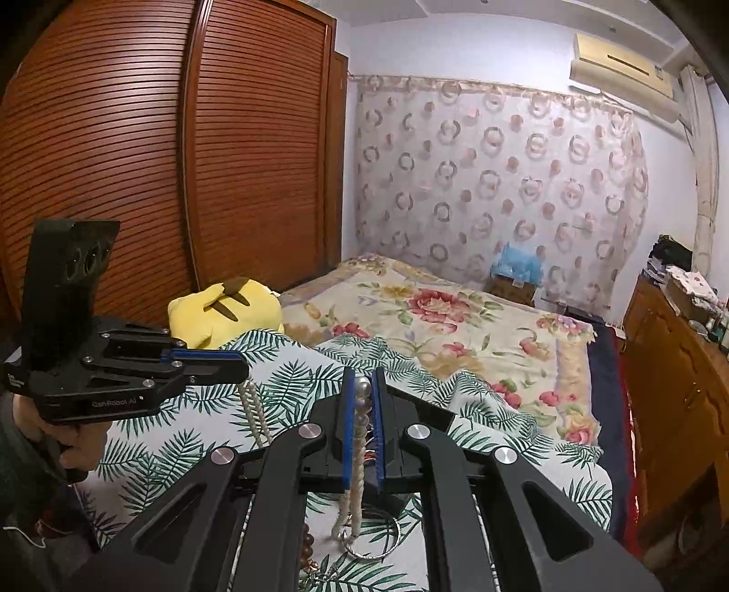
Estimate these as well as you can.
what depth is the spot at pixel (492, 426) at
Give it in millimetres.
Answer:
562
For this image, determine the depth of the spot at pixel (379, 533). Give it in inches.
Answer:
8.7
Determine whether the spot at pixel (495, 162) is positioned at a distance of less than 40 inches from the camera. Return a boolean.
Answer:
False
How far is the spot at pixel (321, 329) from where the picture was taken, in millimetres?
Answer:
1000
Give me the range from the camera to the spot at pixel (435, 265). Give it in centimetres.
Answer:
216.6
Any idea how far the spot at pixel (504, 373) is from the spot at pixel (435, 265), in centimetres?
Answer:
144.8
